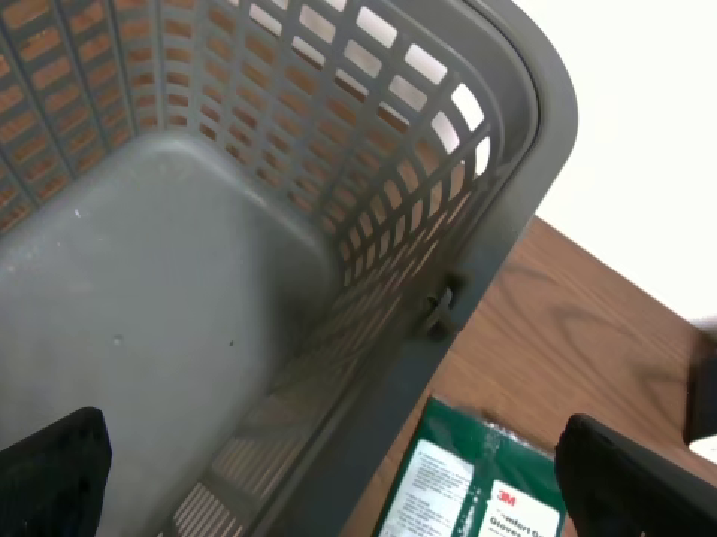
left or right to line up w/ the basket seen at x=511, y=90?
right

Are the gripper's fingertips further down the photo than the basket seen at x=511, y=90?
yes

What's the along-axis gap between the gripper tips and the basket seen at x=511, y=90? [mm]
177

